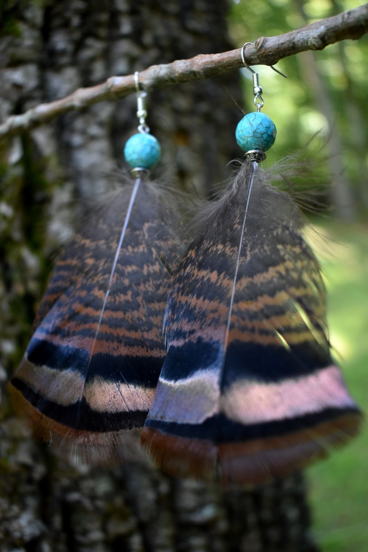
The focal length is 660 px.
- point-to-point distance the feather earring seen at column 247, row 339–the silver wire loop seen at column 256, row 79 (inches): 3
- the feather earring seen at column 247, row 339 estimated length (inches): 4
- the turquoise bead seen at column 255, row 132 depth (from camera) (inches): 7
- farther object (the feather earring seen at column 247, row 339 | the silver wire loop seen at column 256, row 79): silver wire loop
- estimated depth of the earring hook curve seen at column 250, row 68 (inches): 7
